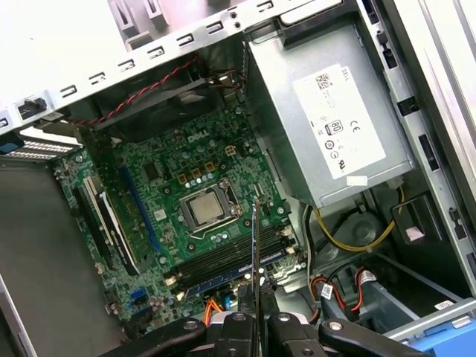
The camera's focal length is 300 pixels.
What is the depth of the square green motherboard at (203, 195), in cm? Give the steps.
True size ≈ 24.3 cm
Opposite edges: (85, 241), (269, 171)
Size in pixels = √((269 - 85)² + (241 - 171)²) = 197 px
Depth = focal length · true size / size in pixels = 300 · 24.3 / 197 = 37.0 cm
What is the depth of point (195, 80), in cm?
22.1
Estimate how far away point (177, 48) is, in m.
0.202
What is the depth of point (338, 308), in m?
0.275
